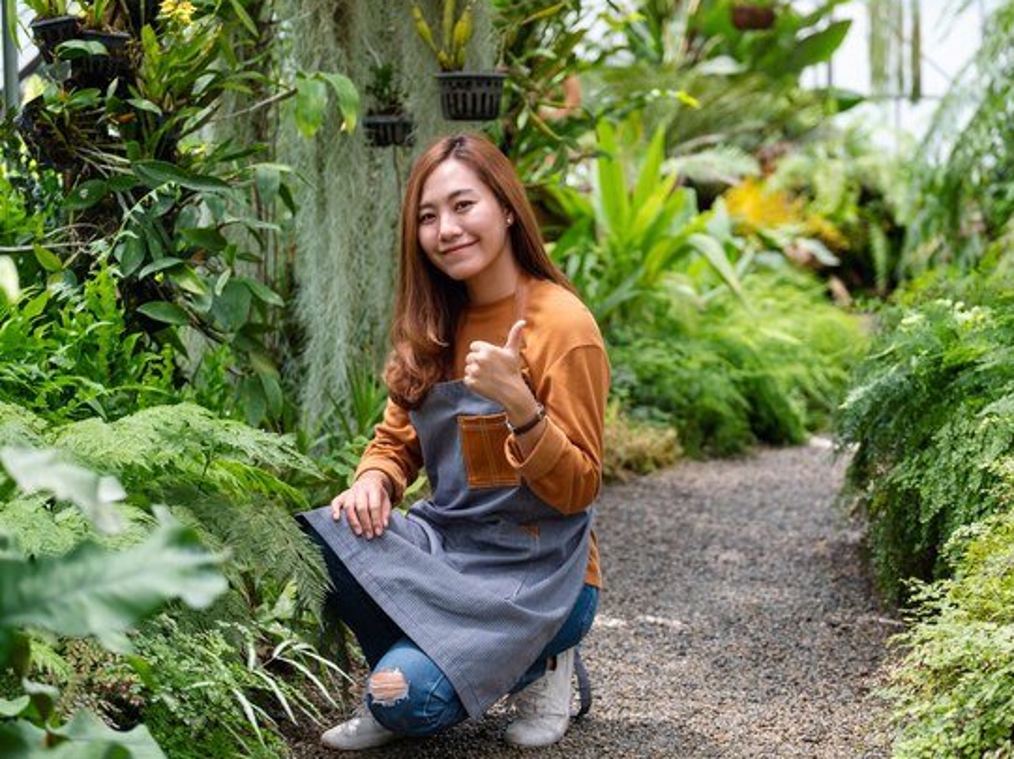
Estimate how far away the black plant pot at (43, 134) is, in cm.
324.0
